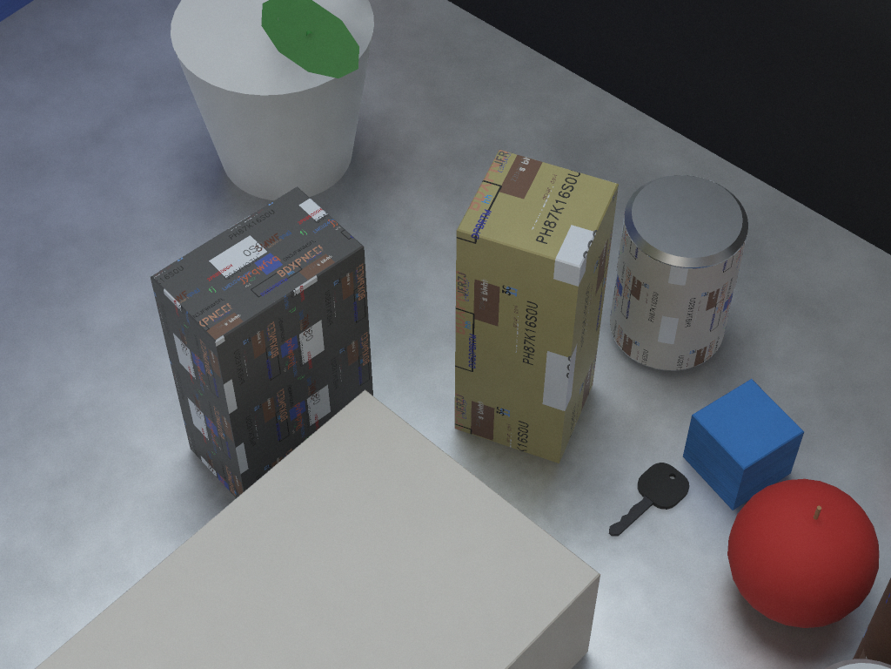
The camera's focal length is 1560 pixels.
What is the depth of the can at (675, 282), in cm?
99.8
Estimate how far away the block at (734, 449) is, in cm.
95.4
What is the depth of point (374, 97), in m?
1.148
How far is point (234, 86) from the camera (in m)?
0.983
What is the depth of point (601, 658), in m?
0.875
